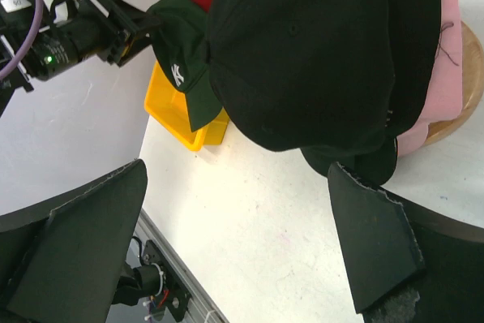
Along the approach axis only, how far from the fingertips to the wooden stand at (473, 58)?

About 16.1 cm.

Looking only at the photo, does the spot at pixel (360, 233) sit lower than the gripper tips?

Yes.

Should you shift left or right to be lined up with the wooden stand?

Right.

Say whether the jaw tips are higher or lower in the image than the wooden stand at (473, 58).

Lower.

